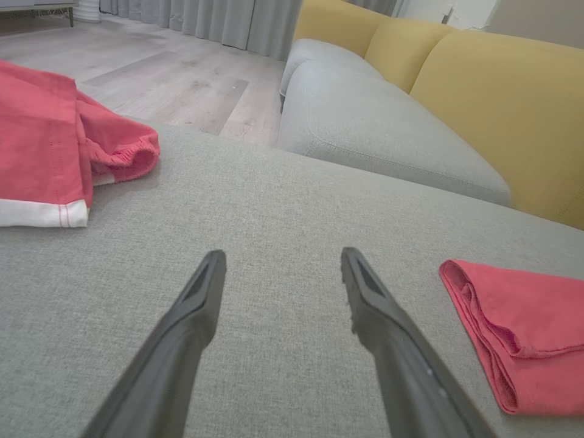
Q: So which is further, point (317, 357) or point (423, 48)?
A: Point (423, 48)
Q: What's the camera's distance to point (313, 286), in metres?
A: 0.23 meters
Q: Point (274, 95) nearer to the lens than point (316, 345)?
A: No
